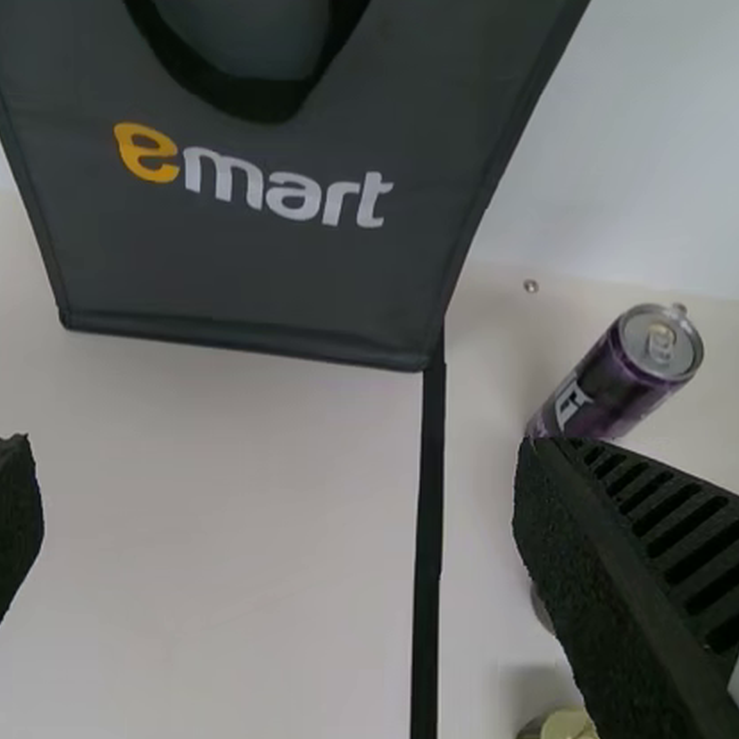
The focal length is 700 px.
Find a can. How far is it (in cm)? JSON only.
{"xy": [618, 373], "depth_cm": 42.6}
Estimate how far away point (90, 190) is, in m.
0.415
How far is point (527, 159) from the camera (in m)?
0.530
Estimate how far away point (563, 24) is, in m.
0.304
